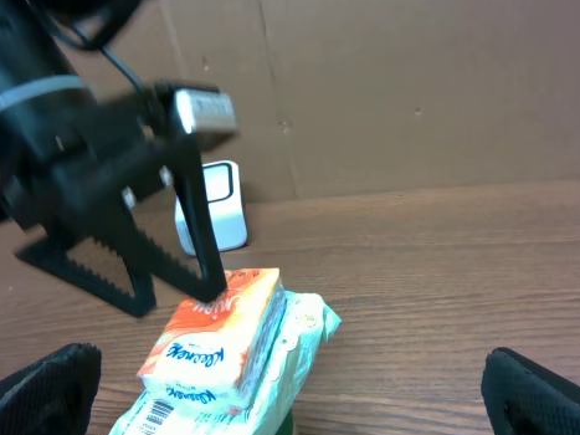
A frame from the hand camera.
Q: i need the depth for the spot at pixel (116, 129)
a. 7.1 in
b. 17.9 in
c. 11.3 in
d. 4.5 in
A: a
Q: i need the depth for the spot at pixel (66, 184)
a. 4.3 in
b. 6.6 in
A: b
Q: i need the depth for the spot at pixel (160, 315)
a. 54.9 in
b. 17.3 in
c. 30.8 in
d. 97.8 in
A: b
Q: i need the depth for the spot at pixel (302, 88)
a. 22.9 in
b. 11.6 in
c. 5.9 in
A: a
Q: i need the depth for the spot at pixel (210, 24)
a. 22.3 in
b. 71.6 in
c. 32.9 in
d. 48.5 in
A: a
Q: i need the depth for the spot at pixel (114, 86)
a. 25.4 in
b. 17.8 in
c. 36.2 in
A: a
